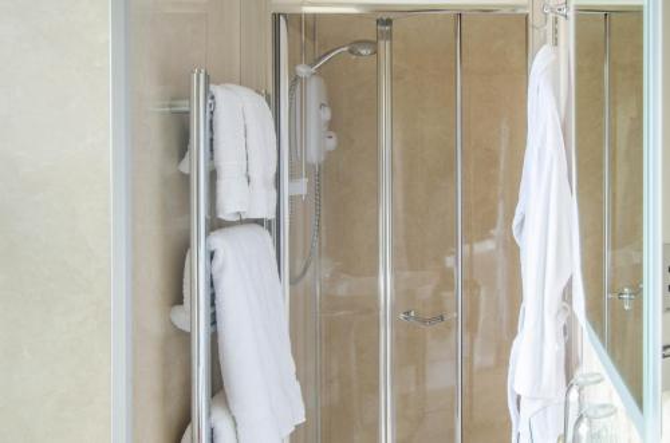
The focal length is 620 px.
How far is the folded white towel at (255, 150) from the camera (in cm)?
132.9
